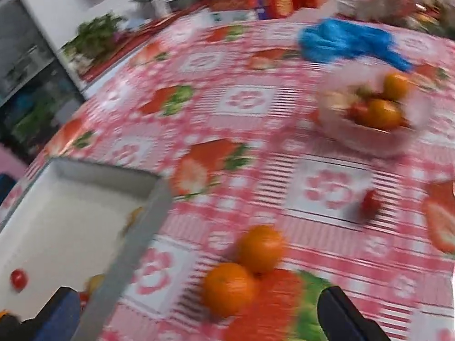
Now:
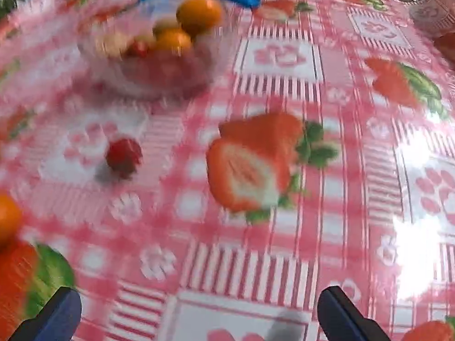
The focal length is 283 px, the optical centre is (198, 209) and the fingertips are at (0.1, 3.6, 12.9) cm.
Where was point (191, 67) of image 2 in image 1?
[400, 136]
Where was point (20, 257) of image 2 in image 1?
[281, 283]
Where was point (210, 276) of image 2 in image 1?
[435, 295]
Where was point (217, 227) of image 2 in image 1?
[436, 263]
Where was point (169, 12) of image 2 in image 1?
[363, 76]
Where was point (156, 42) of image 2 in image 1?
[368, 108]
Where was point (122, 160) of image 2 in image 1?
[371, 209]
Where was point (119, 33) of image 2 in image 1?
[335, 93]
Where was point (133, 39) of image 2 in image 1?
[351, 103]
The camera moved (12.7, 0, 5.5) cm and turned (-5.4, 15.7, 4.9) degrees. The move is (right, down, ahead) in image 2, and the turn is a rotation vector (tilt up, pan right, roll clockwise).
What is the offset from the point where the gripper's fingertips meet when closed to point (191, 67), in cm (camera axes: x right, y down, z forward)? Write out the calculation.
Same point in image 1: (400, 136)
Lens distortion: too large to triangulate
Estimated depth ≈ 17.7 cm
Right of the camera ≈ -0.4 cm
Down from the camera ≈ -9.8 cm
From the fingertips = (right, down, depth) - fingertips = (-0.4, -9.8, 17.7) - (0.1, 3.6, 12.9) = (-0.5, -13.4, 4.8) cm
Between the fingers? no
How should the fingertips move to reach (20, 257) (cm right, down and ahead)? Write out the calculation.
Same point in image 1: (281, 283)
Lens distortion: too large to triangulate
Estimated depth ≈ 15.9 cm
Right of the camera ≈ -11.7 cm
Down from the camera ≈ 3.2 cm
From the fingertips = (right, down, depth) - fingertips = (-11.7, 3.2, 15.9) - (0.1, 3.6, 12.9) = (-11.8, -0.4, 3.0) cm
Between the fingers? no
